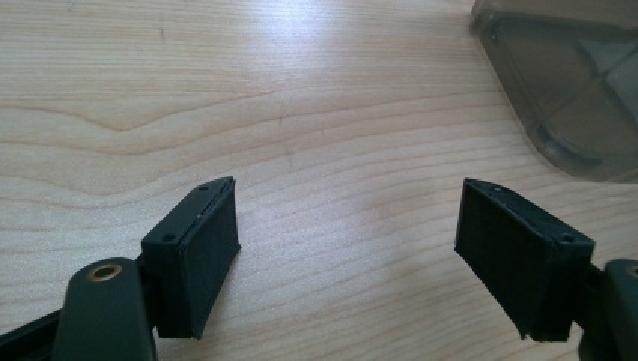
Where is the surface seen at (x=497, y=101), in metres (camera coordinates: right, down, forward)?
(0.089, -0.040, 0.163)

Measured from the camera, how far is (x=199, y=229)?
6.7 centimetres

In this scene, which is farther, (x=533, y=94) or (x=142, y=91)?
(x=533, y=94)

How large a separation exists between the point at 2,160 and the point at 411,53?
17.1 cm

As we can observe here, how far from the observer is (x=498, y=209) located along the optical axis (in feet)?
0.263

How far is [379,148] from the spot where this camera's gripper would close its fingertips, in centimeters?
3.3

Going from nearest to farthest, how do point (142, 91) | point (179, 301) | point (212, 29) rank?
point (179, 301) < point (142, 91) < point (212, 29)

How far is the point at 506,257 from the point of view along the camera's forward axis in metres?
0.077

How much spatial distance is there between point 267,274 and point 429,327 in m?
0.055

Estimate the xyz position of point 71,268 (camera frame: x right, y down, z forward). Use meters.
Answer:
(-0.070, 0.025, 0.091)

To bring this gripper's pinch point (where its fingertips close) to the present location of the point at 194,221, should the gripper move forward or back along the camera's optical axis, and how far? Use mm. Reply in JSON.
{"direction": "back", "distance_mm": 45}

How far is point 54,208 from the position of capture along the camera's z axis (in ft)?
0.320

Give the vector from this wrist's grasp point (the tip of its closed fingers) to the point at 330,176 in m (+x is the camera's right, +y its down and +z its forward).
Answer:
(-0.005, -0.009, 0.009)

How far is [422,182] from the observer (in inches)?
5.13

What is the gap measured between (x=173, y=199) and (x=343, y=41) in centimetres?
11.0

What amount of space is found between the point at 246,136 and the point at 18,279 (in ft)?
0.254

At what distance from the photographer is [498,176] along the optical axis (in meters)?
0.140

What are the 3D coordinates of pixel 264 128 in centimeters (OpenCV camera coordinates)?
(-2.1, -2.0, 12.6)

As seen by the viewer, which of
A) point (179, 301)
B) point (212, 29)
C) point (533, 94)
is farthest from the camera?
point (533, 94)

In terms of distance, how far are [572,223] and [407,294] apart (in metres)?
0.085

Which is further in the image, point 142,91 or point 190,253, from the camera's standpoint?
point 142,91

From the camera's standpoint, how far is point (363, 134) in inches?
5.33

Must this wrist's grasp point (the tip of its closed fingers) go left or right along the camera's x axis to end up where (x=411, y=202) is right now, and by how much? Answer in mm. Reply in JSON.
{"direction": "right", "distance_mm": 26}

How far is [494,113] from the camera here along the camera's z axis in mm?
159

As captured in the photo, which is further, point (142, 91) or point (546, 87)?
point (546, 87)

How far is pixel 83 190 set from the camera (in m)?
0.102

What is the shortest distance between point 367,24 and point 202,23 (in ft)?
0.271
